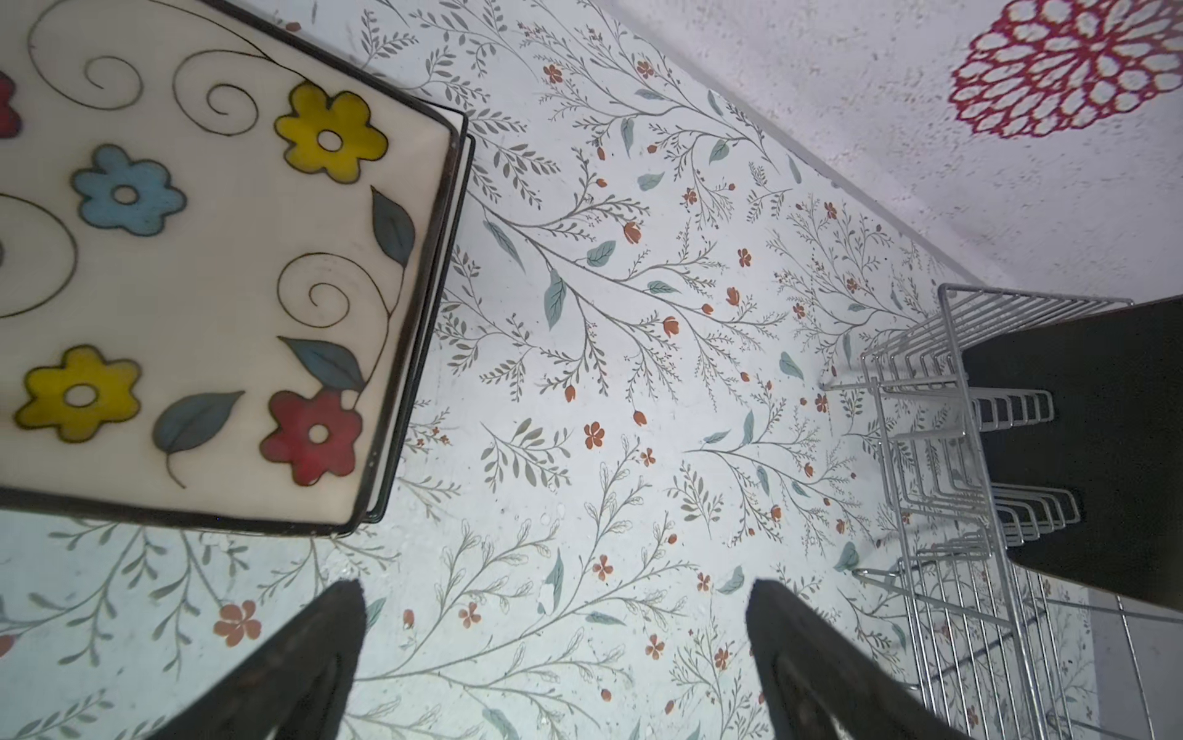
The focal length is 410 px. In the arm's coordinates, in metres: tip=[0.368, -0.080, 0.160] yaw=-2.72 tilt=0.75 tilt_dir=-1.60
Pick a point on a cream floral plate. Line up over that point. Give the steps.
Cream floral plate: pixel (228, 186)
Where the gripper would land: (447, 516)
Gap right in the image ≈ -0.111 m
Gap up in the image ≈ 0.148 m
Image right, in the arm's axes = (cos(yaw), sin(yaw)) = (cos(-2.72), sin(-2.72)) = (-0.912, -0.409)
Image up, in the arm's axes = (-sin(yaw), cos(yaw)) = (0.409, -0.912)
Move = gap right · image right + gap up · image up = -0.111 · (-0.912, -0.409) + 0.148 · (0.409, -0.912) = (0.162, -0.090) m
Goal = tip + move = (0.368, -0.080) + (0.162, -0.090) = (0.530, -0.170) m
Distance to move = √(0.162² + (-0.090)²) = 0.185 m
Lined up before moving (within 0.02 m)? 0.185 ≥ 0.02, so no
